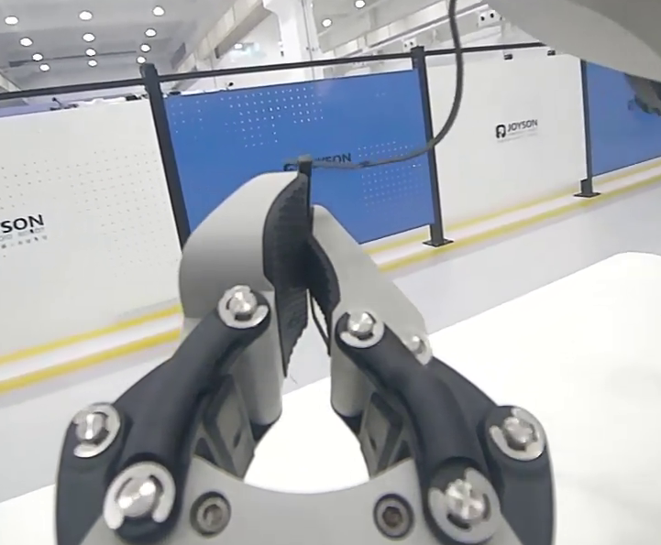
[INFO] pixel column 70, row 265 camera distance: 1.79 m
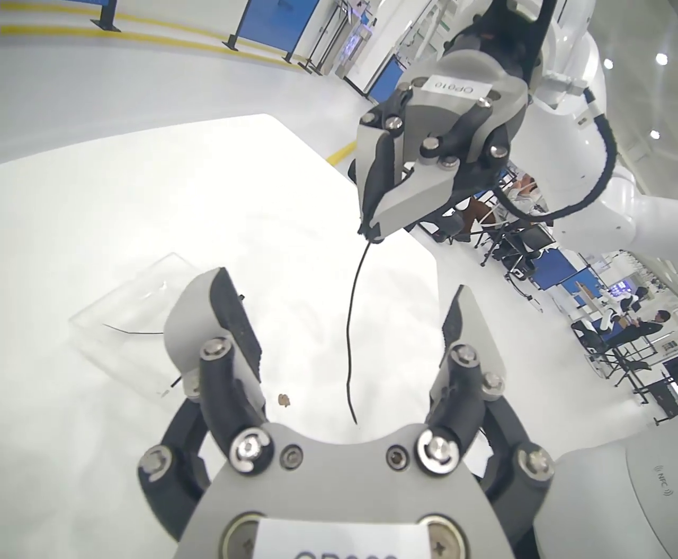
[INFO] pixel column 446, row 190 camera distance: 0.12 m
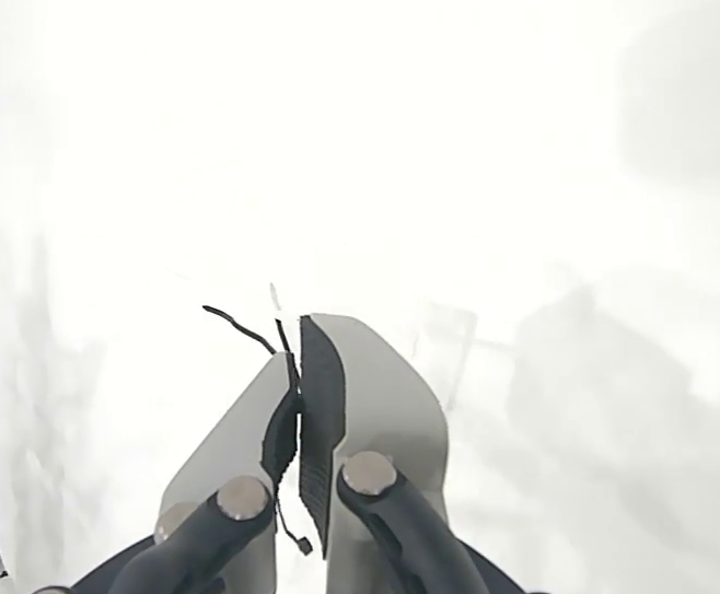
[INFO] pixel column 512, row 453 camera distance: 0.17 m
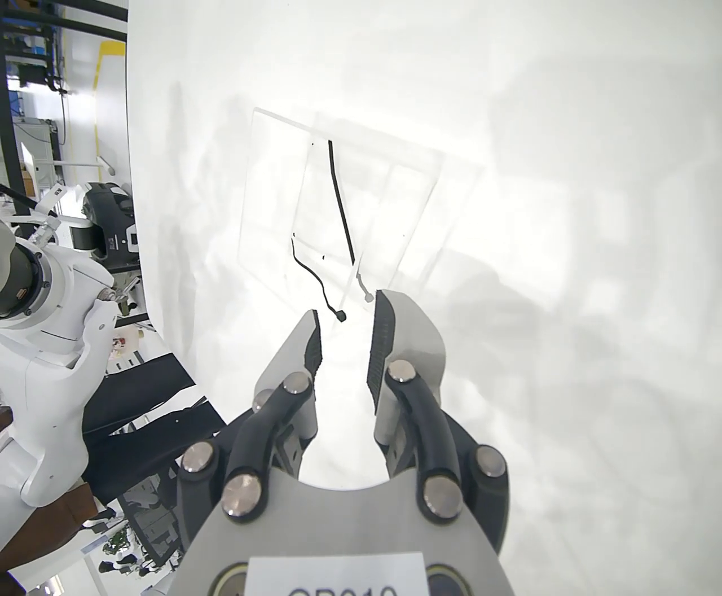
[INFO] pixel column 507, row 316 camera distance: 0.13 m
